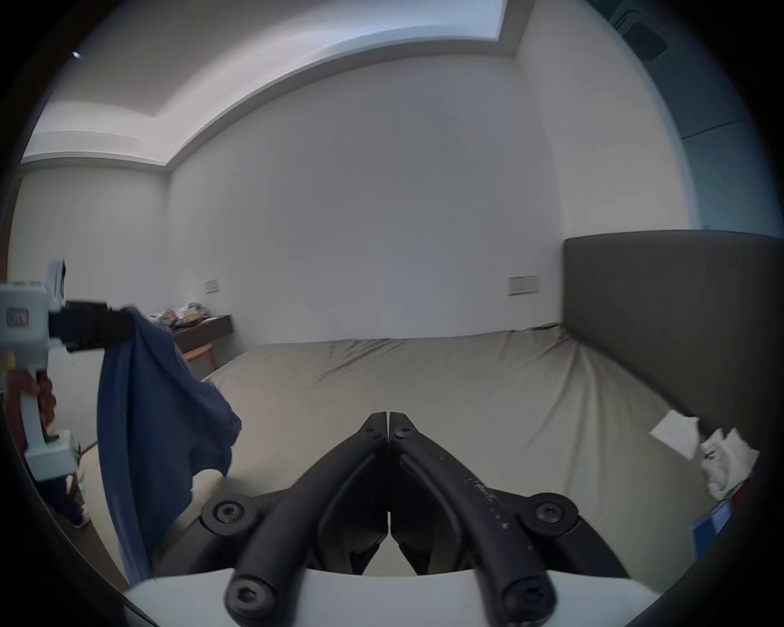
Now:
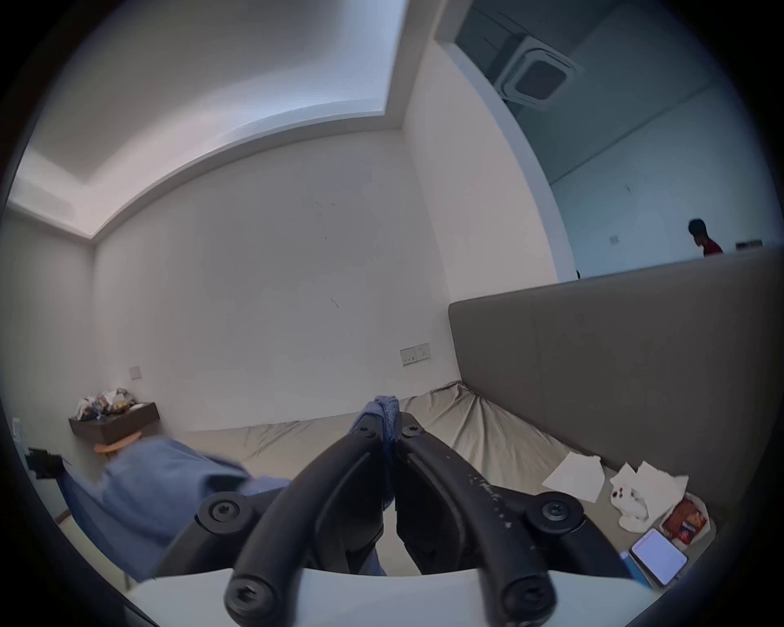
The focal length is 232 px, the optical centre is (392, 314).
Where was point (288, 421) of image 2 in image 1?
[377, 338]
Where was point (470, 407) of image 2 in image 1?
[574, 351]
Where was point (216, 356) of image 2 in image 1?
[306, 265]
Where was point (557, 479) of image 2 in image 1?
[662, 433]
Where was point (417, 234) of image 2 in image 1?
[535, 162]
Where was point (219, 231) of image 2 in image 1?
[316, 140]
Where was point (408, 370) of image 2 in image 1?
[512, 301]
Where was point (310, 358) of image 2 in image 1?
[413, 272]
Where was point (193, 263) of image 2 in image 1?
[286, 173]
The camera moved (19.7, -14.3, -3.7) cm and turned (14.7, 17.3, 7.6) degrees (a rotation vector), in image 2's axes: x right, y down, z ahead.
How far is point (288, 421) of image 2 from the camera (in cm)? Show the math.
Match in image 1: (377, 338)
Lens distortion: too large to triangulate
Depth ≈ 121.6 cm
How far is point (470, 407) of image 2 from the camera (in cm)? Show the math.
Match in image 1: (574, 351)
Lens distortion: too large to triangulate
Depth ≈ 99.5 cm
